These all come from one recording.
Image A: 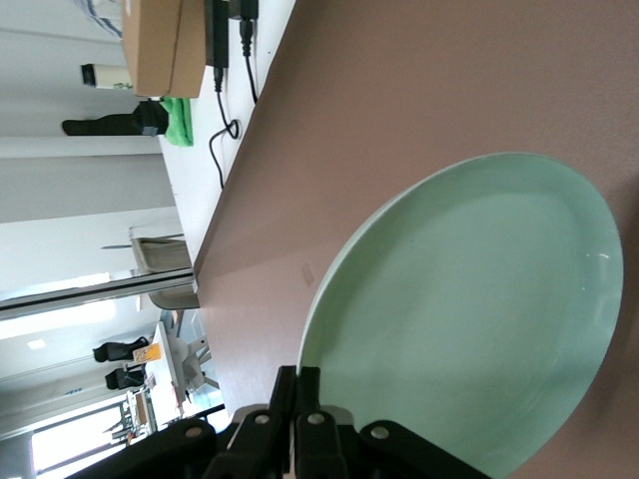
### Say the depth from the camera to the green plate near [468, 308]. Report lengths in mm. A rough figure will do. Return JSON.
{"result_mm": 186}

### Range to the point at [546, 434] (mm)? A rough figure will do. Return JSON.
{"result_mm": 202}

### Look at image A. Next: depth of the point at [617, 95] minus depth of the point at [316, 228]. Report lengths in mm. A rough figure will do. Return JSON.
{"result_mm": -295}

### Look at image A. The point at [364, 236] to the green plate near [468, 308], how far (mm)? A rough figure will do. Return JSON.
{"result_mm": 76}

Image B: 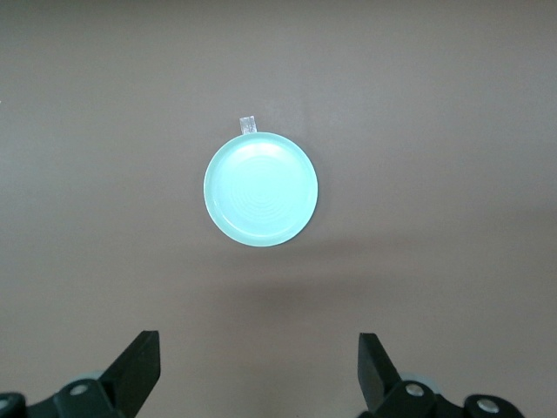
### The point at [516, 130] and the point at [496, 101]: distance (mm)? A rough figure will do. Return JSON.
{"result_mm": 56}

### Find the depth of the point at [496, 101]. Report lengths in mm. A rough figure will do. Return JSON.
{"result_mm": 527}

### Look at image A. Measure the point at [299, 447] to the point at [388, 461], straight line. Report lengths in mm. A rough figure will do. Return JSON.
{"result_mm": 23}

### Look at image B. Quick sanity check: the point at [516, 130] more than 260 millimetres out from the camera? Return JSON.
{"result": true}

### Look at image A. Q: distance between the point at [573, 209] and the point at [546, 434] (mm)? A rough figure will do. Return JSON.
{"result_mm": 120}

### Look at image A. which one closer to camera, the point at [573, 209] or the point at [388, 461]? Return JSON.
{"result": "point at [388, 461]"}

